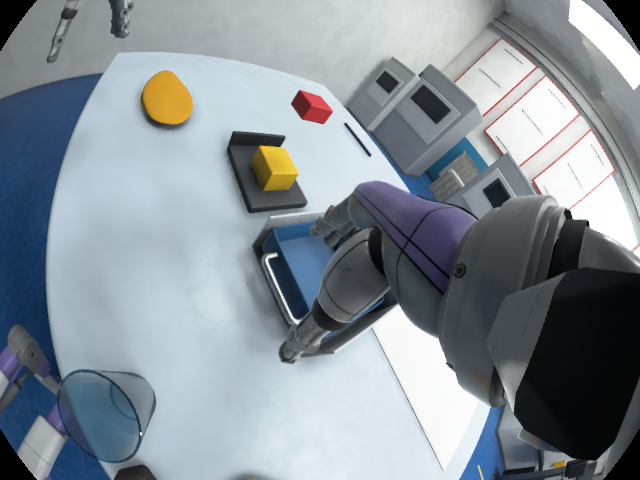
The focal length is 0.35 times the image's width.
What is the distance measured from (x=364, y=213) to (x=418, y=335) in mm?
426

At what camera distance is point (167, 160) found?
308mm

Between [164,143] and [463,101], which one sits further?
[463,101]

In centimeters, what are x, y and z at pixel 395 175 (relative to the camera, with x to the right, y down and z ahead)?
(28.5, -24.3, 78.8)

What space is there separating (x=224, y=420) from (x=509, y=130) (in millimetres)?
4585

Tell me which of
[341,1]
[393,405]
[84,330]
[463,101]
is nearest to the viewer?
[84,330]

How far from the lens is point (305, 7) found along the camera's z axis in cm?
152.6

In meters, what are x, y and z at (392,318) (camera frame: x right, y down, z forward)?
(0.142, 0.153, 0.404)

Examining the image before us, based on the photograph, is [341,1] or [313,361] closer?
[313,361]

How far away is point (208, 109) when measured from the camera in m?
0.426

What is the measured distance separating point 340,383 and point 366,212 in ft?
0.949

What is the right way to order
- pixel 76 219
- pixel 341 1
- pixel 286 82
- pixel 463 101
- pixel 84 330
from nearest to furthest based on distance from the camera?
pixel 84 330 < pixel 76 219 < pixel 286 82 < pixel 341 1 < pixel 463 101

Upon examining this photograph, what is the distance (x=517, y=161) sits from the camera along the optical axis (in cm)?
256.3

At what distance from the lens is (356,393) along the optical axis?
0.944ft

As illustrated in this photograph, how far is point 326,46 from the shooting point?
215.9cm

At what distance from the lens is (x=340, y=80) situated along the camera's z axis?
282.0 cm

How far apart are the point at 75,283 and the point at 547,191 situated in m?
4.627

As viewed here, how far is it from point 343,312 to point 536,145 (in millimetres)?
4452

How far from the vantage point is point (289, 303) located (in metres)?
0.286

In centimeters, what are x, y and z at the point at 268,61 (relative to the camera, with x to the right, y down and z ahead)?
(-63.2, -219.0, 208.4)

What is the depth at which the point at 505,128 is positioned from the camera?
2565 millimetres

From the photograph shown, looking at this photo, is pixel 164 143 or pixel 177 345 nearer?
pixel 177 345

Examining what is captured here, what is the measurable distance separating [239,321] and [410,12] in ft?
12.987
